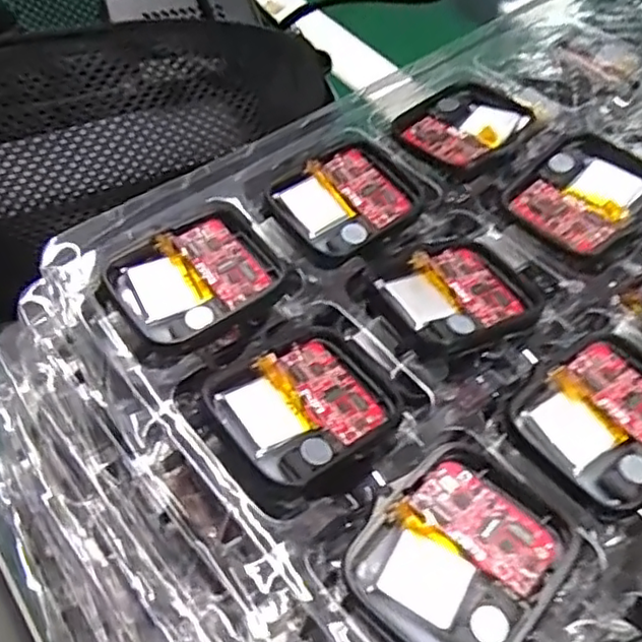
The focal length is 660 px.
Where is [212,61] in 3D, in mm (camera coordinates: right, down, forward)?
(-49, -117, 300)

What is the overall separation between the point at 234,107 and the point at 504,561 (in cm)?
24.2

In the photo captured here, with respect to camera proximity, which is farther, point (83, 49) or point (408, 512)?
point (83, 49)

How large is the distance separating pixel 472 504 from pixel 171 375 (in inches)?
3.03

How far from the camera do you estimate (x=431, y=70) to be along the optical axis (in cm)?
25.7

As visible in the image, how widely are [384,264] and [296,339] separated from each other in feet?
0.12

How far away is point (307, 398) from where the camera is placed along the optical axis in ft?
0.55

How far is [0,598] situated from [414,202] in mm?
905

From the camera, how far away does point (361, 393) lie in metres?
0.17

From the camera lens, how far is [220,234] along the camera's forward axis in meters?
0.19

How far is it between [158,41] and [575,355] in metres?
0.22

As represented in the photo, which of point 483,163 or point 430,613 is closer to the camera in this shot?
point 430,613

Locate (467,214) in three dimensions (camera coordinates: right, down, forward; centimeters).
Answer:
(4.6, -3.3, 20.9)

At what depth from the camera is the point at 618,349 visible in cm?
17.5

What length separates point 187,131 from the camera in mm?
301

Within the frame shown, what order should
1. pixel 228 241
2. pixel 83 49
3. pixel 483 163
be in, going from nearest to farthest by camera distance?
pixel 228 241, pixel 483 163, pixel 83 49

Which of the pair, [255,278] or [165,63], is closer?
[255,278]

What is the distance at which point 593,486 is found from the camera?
6.23 inches

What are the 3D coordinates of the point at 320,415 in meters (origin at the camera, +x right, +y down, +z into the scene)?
(0.000, 0.023, 0.163)

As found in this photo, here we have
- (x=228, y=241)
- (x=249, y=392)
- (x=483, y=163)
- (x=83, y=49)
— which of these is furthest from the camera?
(x=83, y=49)

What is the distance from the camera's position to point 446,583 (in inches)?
5.41

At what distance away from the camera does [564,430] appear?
16.4cm

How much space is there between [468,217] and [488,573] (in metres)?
0.11
